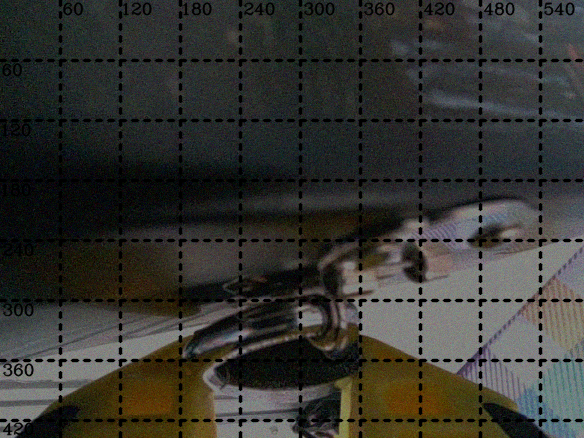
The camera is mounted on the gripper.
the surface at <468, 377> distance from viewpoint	0.768 meters
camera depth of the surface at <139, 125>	0.046 meters
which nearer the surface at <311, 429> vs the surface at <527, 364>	the surface at <311, 429>
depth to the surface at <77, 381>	0.294 meters
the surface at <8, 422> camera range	0.283 meters
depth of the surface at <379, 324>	0.470 meters
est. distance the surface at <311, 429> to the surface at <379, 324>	0.200 meters
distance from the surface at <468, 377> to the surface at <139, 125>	0.864 meters
